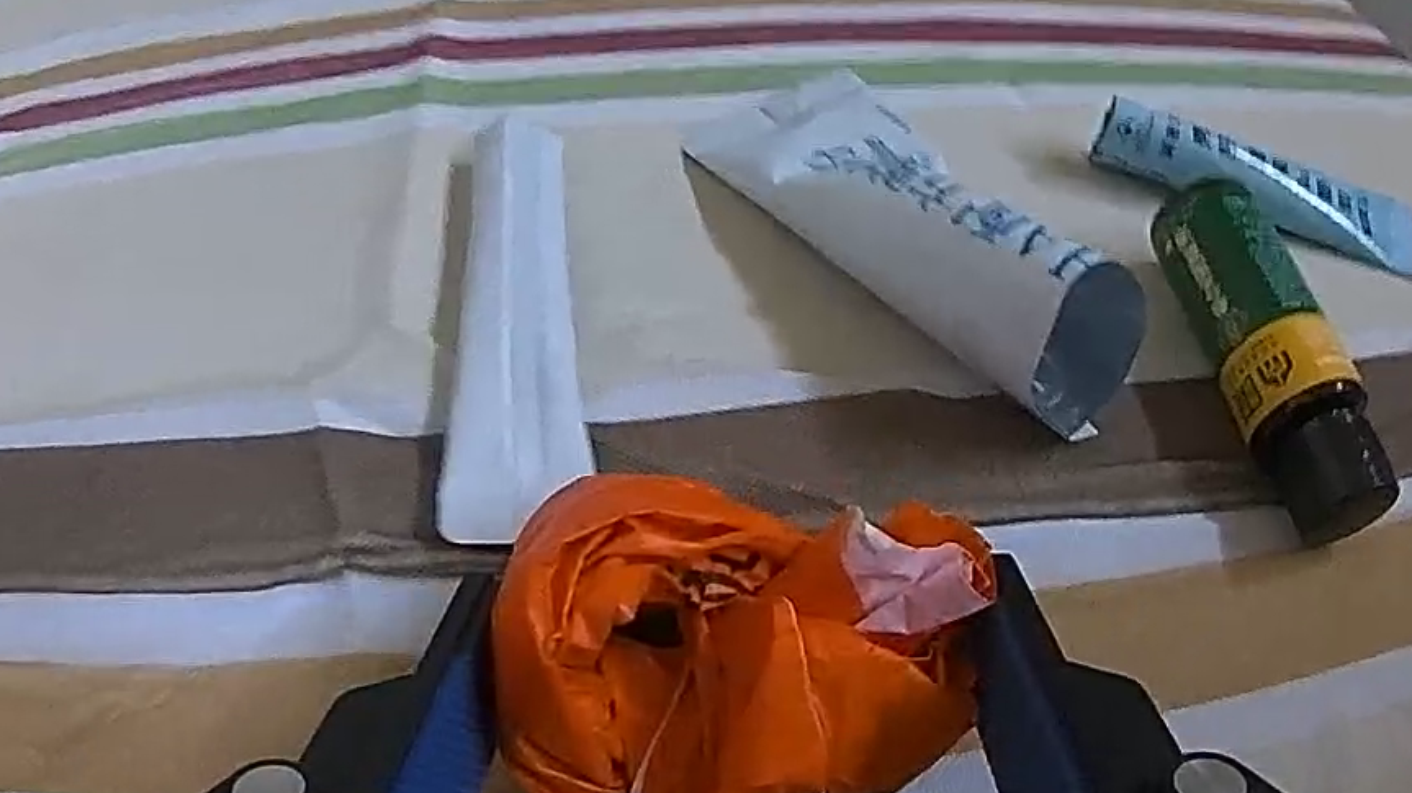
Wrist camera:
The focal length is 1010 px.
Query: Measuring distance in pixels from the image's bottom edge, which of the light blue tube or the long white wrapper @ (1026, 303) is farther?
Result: the light blue tube
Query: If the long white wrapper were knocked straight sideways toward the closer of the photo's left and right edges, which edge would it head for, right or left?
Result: right
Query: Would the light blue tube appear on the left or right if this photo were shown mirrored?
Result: left
